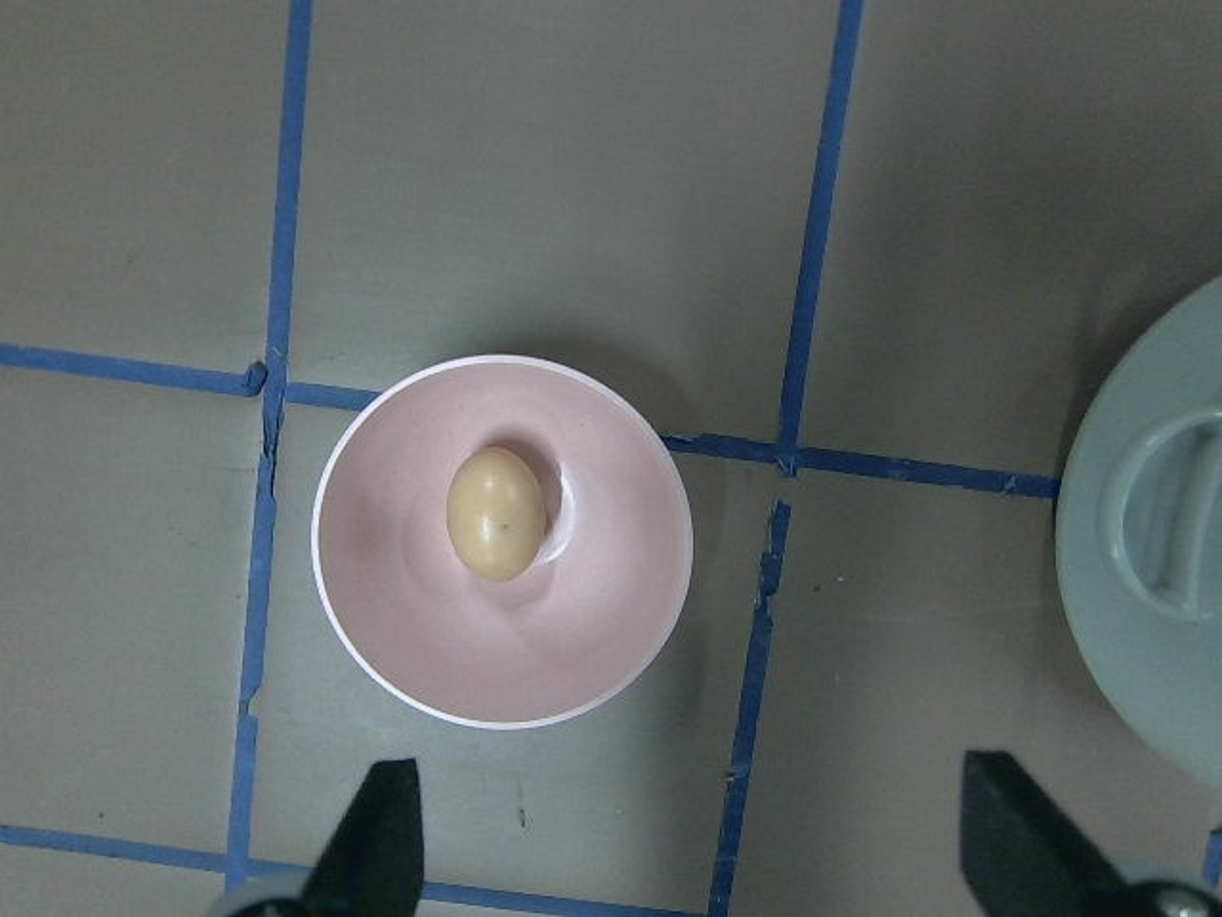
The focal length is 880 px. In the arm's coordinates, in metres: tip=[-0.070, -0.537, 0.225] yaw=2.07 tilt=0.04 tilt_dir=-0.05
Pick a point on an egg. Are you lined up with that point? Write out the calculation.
Egg: pixel (493, 501)
Going straight down, the gripper lands at: (656, 536)
Error right in the picture ~ -0.067 m
Error up in the picture ~ 0.014 m
Picture right, in the arm's axes = (cos(yaw), sin(yaw)) = (cos(2.07), sin(2.07)) = (-0.479, 0.878)
Picture up, in the arm's axes = (-sin(yaw), cos(yaw)) = (-0.878, -0.479)
Move = error right * picture right + error up * picture up = -0.067 * (-0.479, 0.878) + 0.014 * (-0.878, -0.479) = (0.020, -0.066) m
Goal = tip + move = (-0.070, -0.537) + (0.020, -0.066) = (-0.050, -0.603) m
Length of the move = sqrt(0.020**2 + (-0.066)**2) = 0.069 m
Lined up (within 0.02 m)? 0.069 >= 0.02, so no
